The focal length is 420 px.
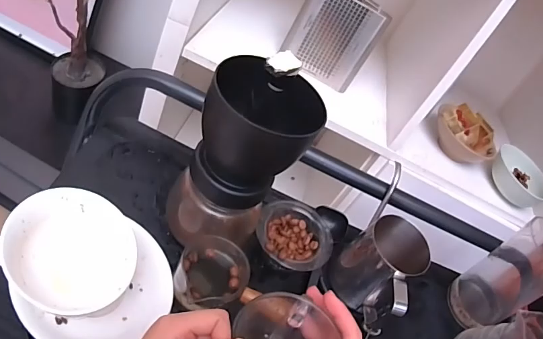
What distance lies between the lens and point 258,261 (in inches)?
16.93

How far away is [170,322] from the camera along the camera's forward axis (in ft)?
0.840

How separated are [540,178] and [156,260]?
2.278ft

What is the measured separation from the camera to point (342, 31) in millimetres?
591

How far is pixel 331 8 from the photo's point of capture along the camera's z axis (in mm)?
575

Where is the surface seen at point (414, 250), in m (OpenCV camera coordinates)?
(0.144, 0.084, 0.399)

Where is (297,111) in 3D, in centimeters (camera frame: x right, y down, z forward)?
(2.0, -4.4, 31.2)

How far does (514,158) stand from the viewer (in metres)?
0.700

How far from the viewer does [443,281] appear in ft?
1.646

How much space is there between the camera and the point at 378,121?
0.660 meters

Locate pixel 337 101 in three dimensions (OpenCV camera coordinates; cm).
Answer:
(10.5, -10.9, 65.6)

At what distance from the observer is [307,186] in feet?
3.310

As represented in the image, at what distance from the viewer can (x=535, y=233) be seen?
2.090ft
